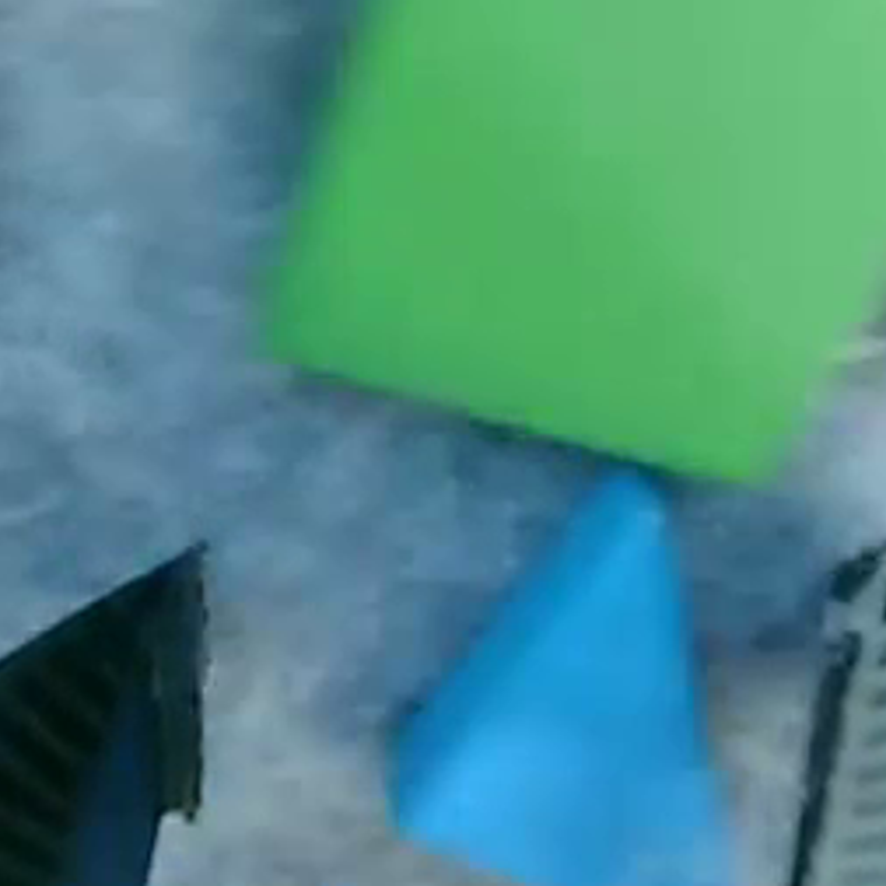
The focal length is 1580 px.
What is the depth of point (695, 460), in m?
0.103
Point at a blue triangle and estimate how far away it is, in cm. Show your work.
Position in the image: (579, 740)
Edges: (393, 768), (704, 715)
Apparent size = sqrt((704 - 393)**2 + (768 - 715)**2) = 315 px
True size ~ 2.4 cm
Distance = focal length * true size / apparent size = 1580 * 2.4 / 315 = 12.0 cm
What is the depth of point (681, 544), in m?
0.118
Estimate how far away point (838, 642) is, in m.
0.111
